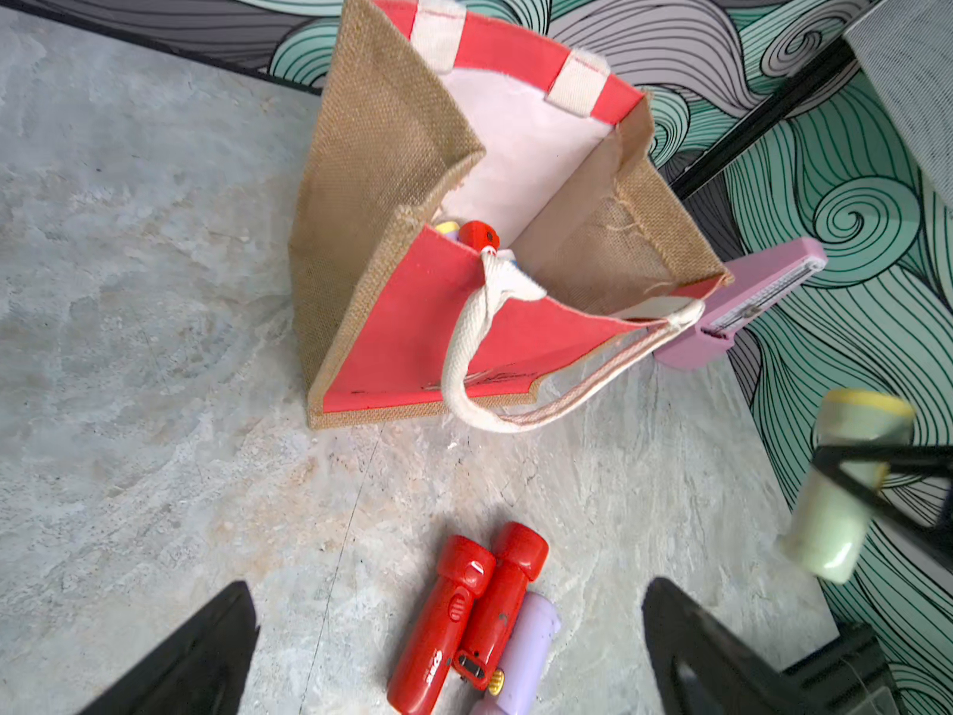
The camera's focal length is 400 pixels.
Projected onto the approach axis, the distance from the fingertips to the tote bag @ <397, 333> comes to 16.7 cm.
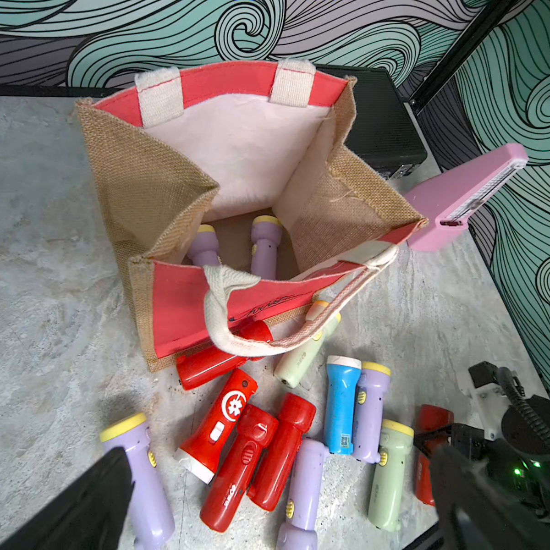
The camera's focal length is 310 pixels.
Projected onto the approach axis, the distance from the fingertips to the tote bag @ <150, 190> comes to 21.0 cm.
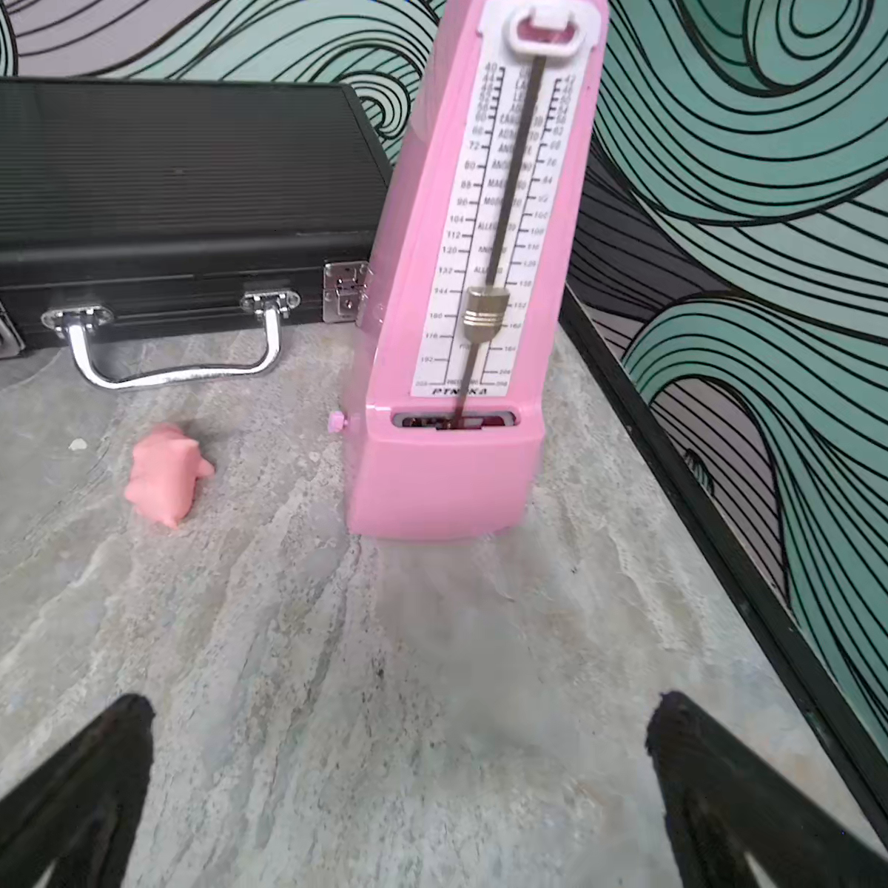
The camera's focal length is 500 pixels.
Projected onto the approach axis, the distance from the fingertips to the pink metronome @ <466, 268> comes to 12.8 cm.
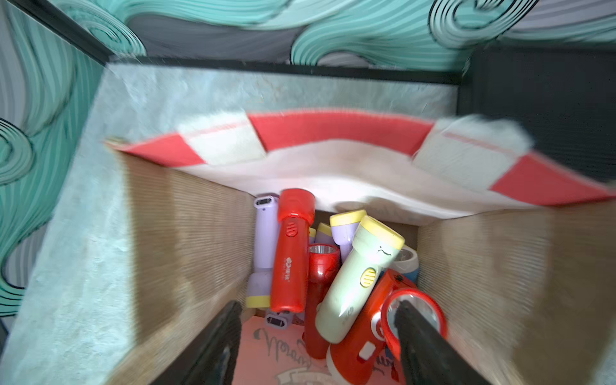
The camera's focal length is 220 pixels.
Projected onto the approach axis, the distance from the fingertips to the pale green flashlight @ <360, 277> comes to 9.2 cm.
